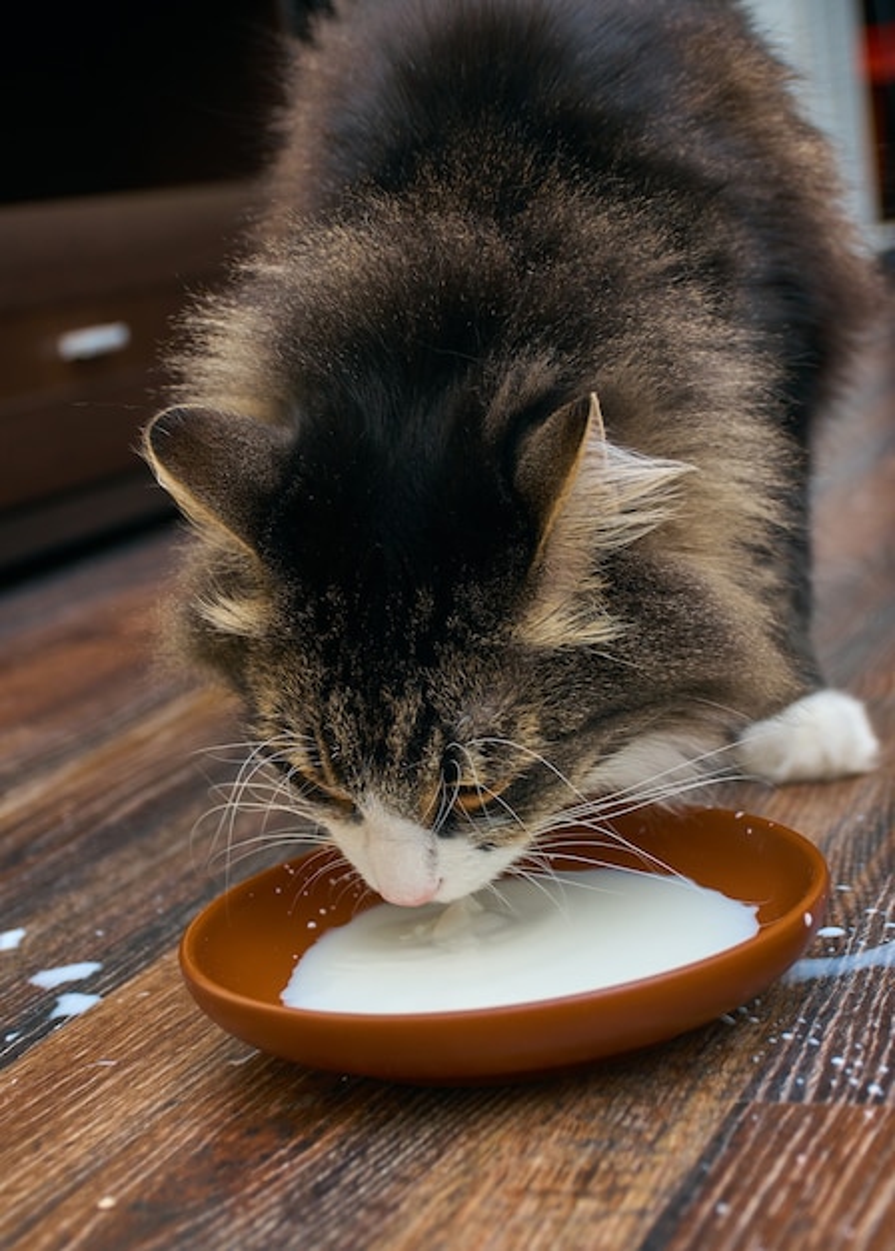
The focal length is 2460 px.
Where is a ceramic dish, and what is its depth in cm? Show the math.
Position in the image: (522, 1032)
Endpoints: (198, 1002), (822, 912)
Apparent size = √((822 - 198)² + (1002 - 912)²) = 630 px
Real size ≈ 17.0 cm
Distance from the camera = focal length · real size / apparent size = 2460 · 17.0 / 630 = 66.4 cm
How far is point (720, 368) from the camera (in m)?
0.788
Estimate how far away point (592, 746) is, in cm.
74.7
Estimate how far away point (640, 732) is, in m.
0.764
